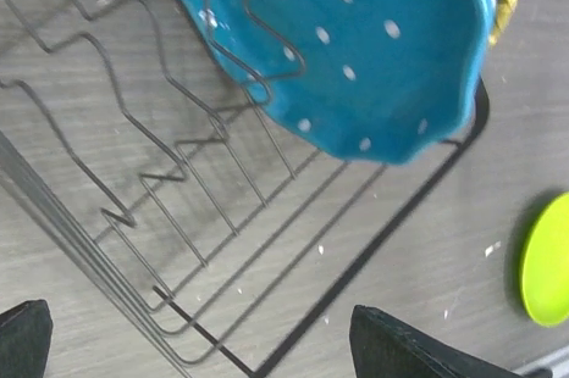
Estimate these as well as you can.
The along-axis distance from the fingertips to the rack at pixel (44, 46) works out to 194 millimetres.
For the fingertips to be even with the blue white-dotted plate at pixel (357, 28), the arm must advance 151 millimetres.
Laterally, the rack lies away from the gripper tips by 88 millimetres left.
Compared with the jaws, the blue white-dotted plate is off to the right.
